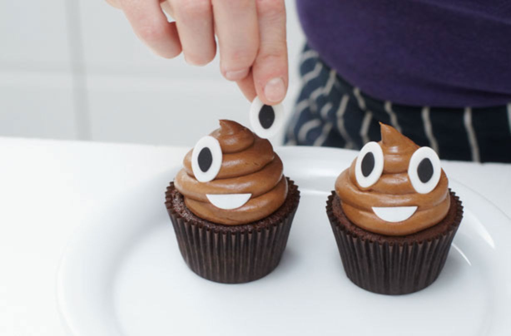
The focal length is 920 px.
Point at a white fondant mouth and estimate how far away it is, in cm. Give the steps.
Location: (394, 213)
Edge pixels: (374, 213), (414, 212)
Size in the image = sqrt((414 - 374)**2 + (213 - 212)**2) = 40 px
Actual size ~ 2.0 cm
Depth = focal length * actual size / size in the image = 920 * 2.0 / 40 = 46.0 cm
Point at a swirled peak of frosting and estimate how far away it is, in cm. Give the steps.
Location: (236, 178)
Edge pixels: (186, 205), (277, 156)
Size in the image = sqrt((277 - 186)**2 + (205 - 156)**2) = 103 px
Actual size ~ 5.4 cm
Depth = focal length * actual size / size in the image = 920 * 5.4 / 103 = 48.2 cm
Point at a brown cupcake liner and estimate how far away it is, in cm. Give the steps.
Location: (393, 255)
Edge pixels: (341, 257), (448, 253)
Size in the image = sqrt((448 - 341)**2 + (257 - 253)**2) = 107 px
Actual size ~ 5.6 cm
Depth = focal length * actual size / size in the image = 920 * 5.6 / 107 = 48.1 cm
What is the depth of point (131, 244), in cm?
50.9
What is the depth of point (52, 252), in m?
0.490
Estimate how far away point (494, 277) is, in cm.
47.4
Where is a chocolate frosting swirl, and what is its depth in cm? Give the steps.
Location: (392, 191)
Edge pixels: (338, 177), (450, 205)
Size in the image = sqrt((450 - 338)**2 + (205 - 177)**2) = 115 px
Actual size ~ 5.9 cm
Depth = focal length * actual size / size in the image = 920 * 5.9 / 115 = 47.2 cm
